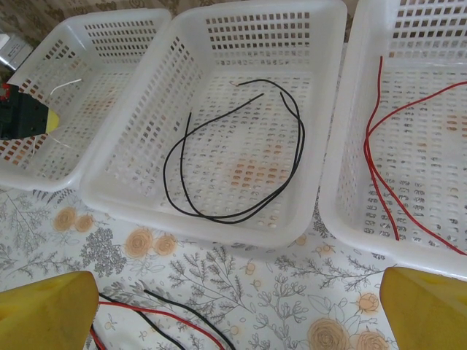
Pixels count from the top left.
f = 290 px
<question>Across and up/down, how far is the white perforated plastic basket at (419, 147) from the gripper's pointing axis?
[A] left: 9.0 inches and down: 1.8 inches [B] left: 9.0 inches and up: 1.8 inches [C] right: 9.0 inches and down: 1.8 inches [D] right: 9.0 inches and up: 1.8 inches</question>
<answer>[C]</answer>
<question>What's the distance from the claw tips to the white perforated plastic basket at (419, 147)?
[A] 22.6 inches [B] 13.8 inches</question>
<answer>[B]</answer>
